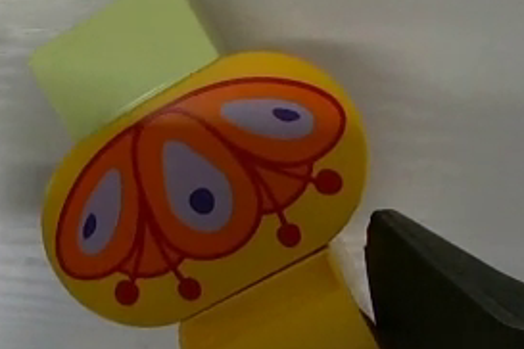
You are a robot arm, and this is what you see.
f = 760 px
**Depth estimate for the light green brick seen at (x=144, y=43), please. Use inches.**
roughly 5.4 inches

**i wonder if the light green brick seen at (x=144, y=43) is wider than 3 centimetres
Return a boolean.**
false

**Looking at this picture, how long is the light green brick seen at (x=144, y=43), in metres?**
roughly 0.032 metres

